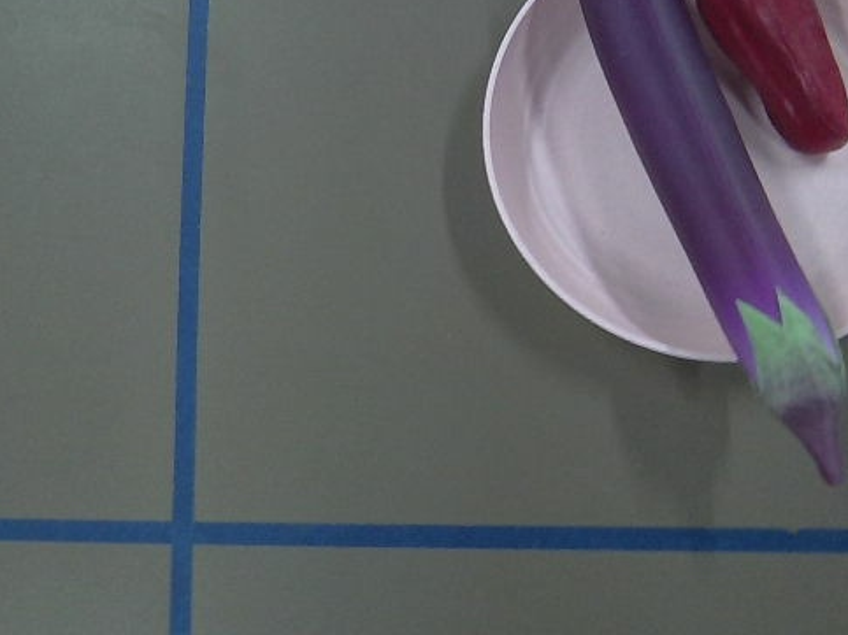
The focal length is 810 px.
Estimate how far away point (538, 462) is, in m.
0.364
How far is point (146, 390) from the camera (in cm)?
38.9
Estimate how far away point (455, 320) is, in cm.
37.8
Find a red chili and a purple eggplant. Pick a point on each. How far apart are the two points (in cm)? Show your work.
Red chili: pixel (755, 2), depth ≈ 33.3 cm
Purple eggplant: pixel (650, 51), depth ≈ 32.8 cm
Difference across the image ≈ 4.9 cm
Depth difference = 33.3 - 32.8 = 0.5 cm
Total distance = √(difference across the image² + depth difference²) = √(4.9² + 0.5²) = 4.9 cm
